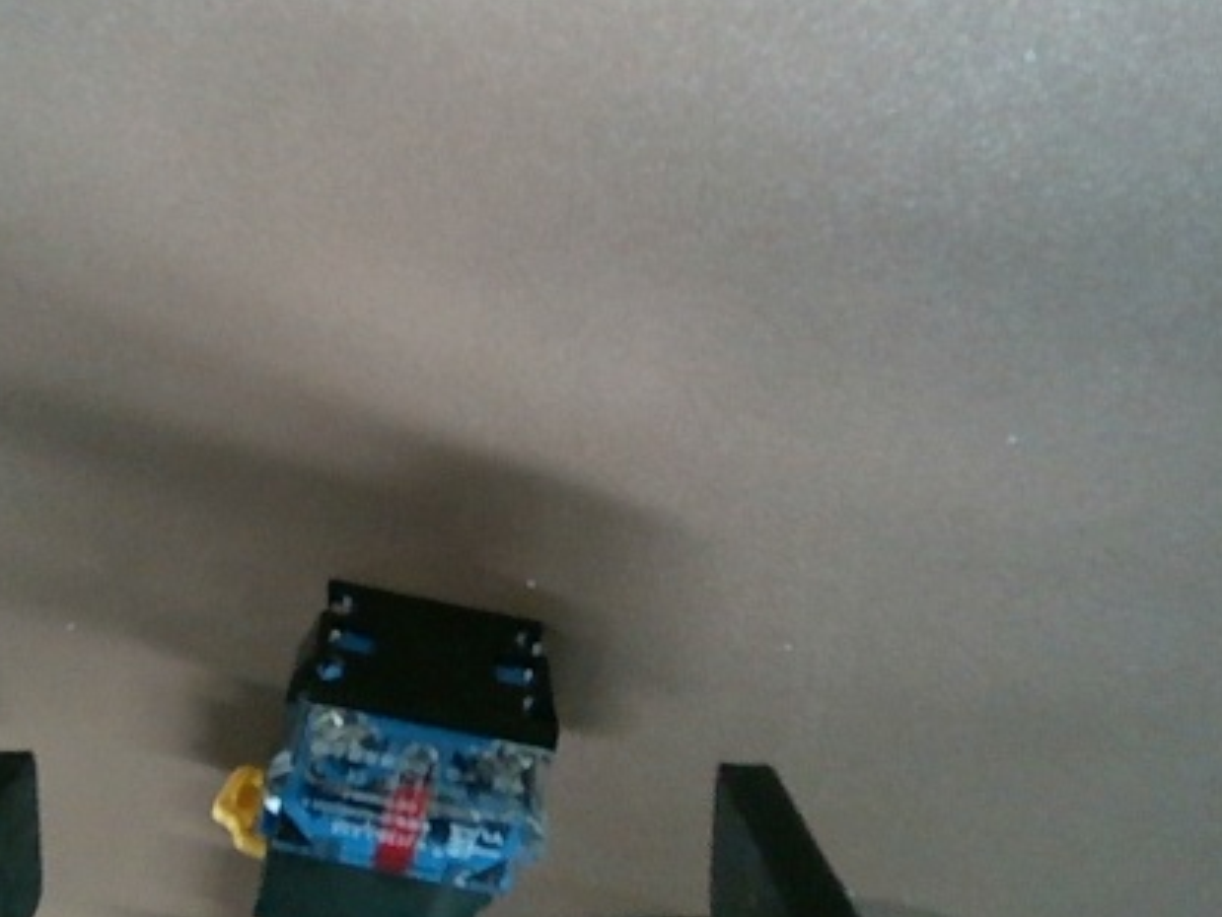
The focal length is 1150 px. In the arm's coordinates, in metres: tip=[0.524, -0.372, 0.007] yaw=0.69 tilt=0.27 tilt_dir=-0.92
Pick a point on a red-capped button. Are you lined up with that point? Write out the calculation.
Red-capped button: pixel (397, 782)
Going straight down, the gripper lands at: (378, 830)
Offset right in the picture ~ 0.005 m
Offset up in the picture ~ 0.020 m
Picture right, in the arm's axes = (cos(yaw), sin(yaw)) = (cos(0.69), sin(0.69)) = (0.771, 0.637)
Picture up, in the arm's axes = (-sin(yaw), cos(yaw)) = (-0.637, 0.771)
Move = offset right * picture right + offset up * picture up = 0.005 * (0.771, 0.637) + 0.020 * (-0.637, 0.771) = (-0.009, 0.019) m
Target = tip + move = (0.524, -0.372) + (-0.009, 0.019) = (0.515, -0.353) m
Length of the move = sqrt((-0.009)**2 + 0.019**2) = 0.021 m
Lined up (within 0.02 m)? 0.021 >= 0.02, so no
